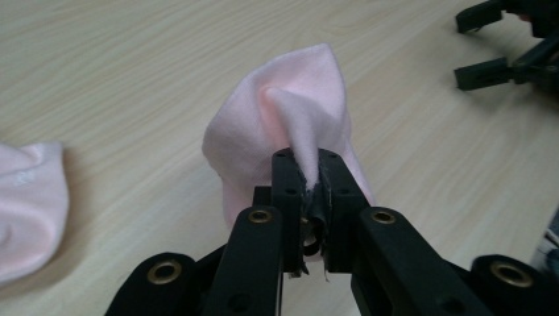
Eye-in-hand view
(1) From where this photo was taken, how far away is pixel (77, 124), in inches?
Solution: 8.4 in.
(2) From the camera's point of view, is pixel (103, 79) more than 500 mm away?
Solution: No.
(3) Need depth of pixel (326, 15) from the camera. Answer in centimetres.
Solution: 31.2 cm.
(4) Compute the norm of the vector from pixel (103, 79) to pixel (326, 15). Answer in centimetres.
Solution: 23.1 cm.
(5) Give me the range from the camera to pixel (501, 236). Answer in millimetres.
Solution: 211 mm.
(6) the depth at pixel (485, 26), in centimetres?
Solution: 33.8 cm.
